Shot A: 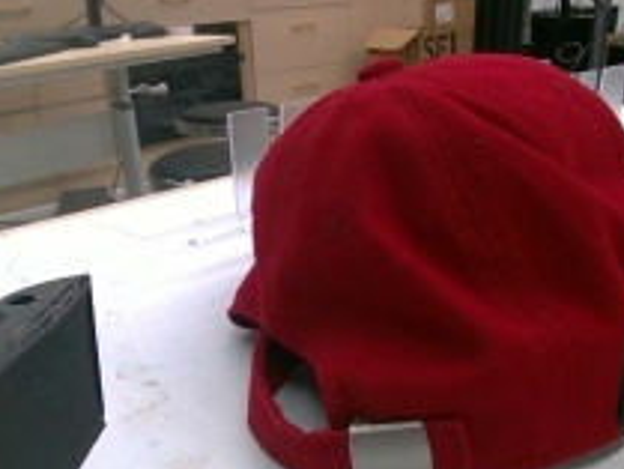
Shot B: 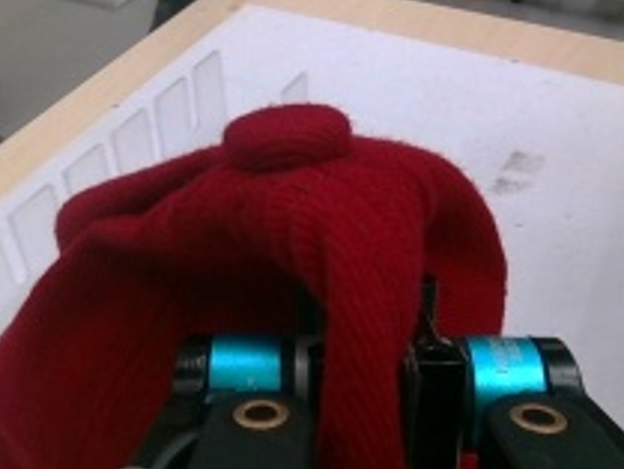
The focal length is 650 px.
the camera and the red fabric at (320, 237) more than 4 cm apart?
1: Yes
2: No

1

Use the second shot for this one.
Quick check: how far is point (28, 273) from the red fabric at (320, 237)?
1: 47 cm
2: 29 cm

2

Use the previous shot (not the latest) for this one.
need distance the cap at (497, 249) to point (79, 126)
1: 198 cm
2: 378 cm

1

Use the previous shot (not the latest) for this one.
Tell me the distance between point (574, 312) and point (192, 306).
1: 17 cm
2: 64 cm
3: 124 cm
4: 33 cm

1

